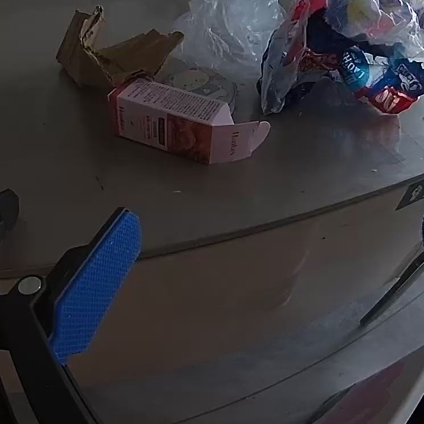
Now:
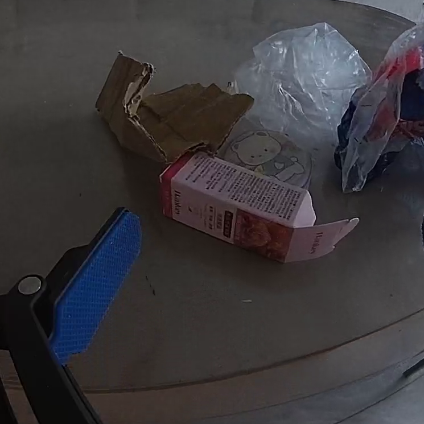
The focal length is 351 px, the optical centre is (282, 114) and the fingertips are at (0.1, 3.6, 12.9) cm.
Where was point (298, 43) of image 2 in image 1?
out of view
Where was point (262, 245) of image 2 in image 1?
[189, 148]
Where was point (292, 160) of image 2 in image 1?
[218, 87]
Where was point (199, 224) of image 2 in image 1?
[140, 136]
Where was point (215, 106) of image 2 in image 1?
[153, 45]
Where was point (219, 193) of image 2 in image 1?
[154, 103]
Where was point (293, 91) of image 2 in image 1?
[222, 35]
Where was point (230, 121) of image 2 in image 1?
[164, 54]
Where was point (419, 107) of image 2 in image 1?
[328, 40]
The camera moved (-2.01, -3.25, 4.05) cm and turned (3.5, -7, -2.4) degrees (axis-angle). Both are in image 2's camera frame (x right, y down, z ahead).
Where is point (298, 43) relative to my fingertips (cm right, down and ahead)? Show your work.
Match in image 1: out of view, so can't triangulate
Estimated depth ≈ 26.0 cm
Right of the camera = (x − centre x) × depth ÷ focal length = (298 − 282) × 26.0 ÷ 351 = 1.2 cm
Down from the camera = (y − centre y) × depth ÷ focal length = (43 − 114) × 26.0 ÷ 351 = -5.3 cm
From the fingertips = (right, down, depth) − fingertips = (1.2, -5.3, 26.0) − (0.1, 3.6, 12.9) = (1.1, -8.9, 13.1) cm
Would closing now pinch that exact spot? no
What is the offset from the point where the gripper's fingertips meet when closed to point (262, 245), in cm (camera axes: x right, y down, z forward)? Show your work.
Match in image 1: (189, 148)
Lens distortion: too large to triangulate
Estimated depth ≈ 15.8 cm
Right of the camera ≈ -0.9 cm
Down from the camera ≈ 6.2 cm
From the fingertips = (right, down, depth) − fingertips = (-0.9, 6.2, 15.8) − (0.1, 3.6, 12.9) = (-1.0, 2.6, 2.9) cm
Would closing now pinch that exact spot? no
